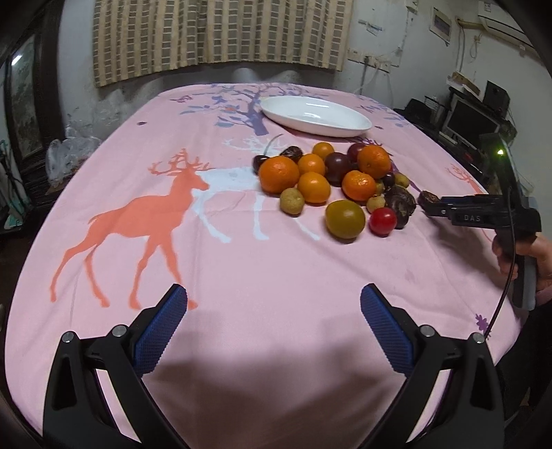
Prompt: How wide should I open the fingers to get around the orange fruit seen at [278, 172]?
Response: 45 millimeters

Prompt: Nearer to camera: the red tomato seen at [382, 222], or the white oval plate?
Response: The red tomato

Prompt: distance the white oval plate seen at [305, 114] and the orange fruit seen at [278, 172]
Response: 336 millimeters

Prompt: What's the camera's distance to the orange fruit seen at [278, 172]?
Response: 218 millimeters

